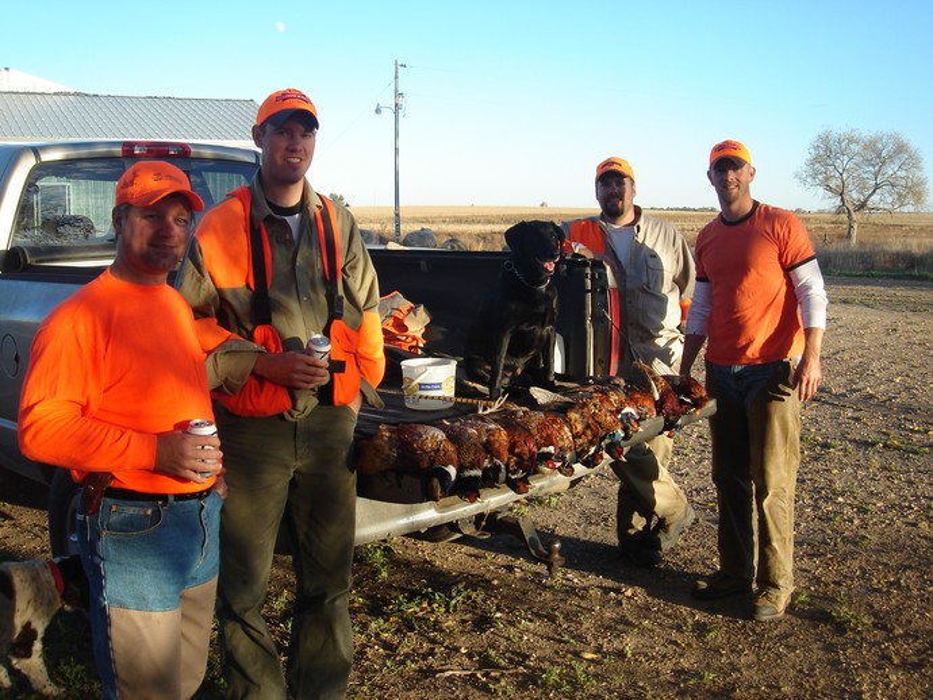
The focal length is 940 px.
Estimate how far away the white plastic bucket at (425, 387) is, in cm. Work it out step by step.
Endpoints: (402, 384), (455, 384)
Real size ≈ 22.5 cm
Size in the image = 455 - 402 = 53 px
Depth = focal length × real size / size in the image = 940 × 22.5 / 53 = 399.1 cm
